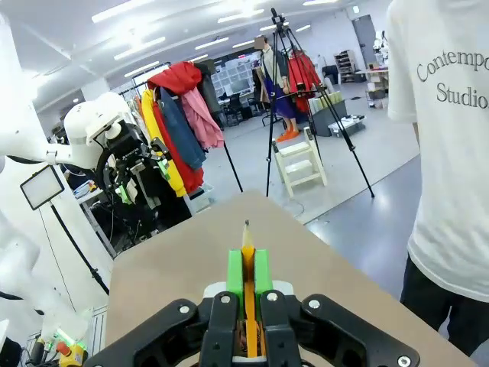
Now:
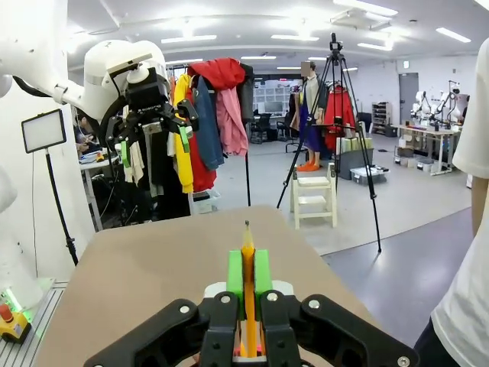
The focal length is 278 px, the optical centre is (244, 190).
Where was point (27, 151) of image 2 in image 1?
[33, 208]
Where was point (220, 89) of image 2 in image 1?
[182, 93]
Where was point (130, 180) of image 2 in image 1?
[129, 203]
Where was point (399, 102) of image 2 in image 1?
[360, 47]
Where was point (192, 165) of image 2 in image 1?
[178, 170]
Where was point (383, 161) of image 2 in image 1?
[358, 109]
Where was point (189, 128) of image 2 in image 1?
[165, 160]
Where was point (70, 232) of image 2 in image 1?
[91, 263]
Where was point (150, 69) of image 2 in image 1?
[120, 123]
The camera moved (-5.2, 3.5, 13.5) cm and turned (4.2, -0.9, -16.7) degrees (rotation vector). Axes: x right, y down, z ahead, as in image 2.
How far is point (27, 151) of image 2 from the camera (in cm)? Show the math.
In image 1: (33, 208)
Lens distortion: too large to triangulate
Depth by eye ≈ 82.0 cm
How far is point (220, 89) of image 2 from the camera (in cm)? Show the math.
In image 1: (182, 93)
Lens distortion: too large to triangulate
Depth by eye ≈ 183.0 cm
